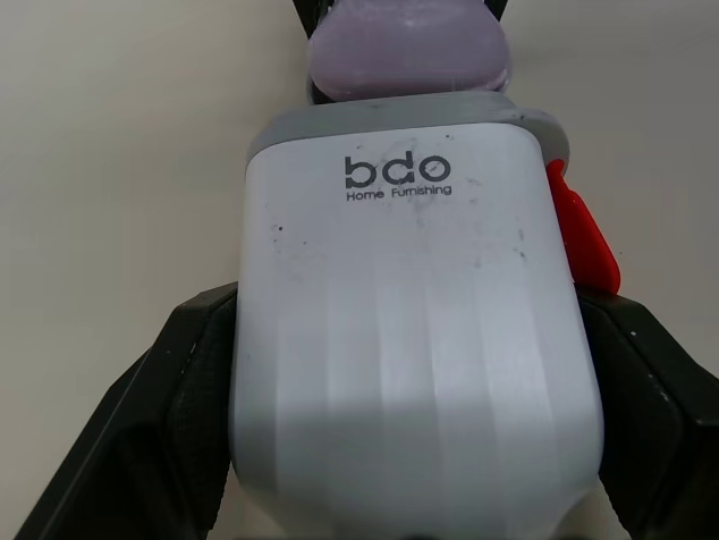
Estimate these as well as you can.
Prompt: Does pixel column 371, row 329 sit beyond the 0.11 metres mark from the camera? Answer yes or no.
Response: no

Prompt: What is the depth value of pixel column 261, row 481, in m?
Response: That's 0.068 metres.

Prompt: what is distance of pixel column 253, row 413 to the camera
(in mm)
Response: Pixel column 253, row 413 sits about 67 millimetres away.

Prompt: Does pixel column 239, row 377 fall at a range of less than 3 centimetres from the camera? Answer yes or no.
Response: no

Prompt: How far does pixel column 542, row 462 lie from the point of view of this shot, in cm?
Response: I'd estimate 6.4 centimetres.

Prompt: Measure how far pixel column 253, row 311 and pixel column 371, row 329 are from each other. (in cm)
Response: My estimate is 2.0 centimetres.

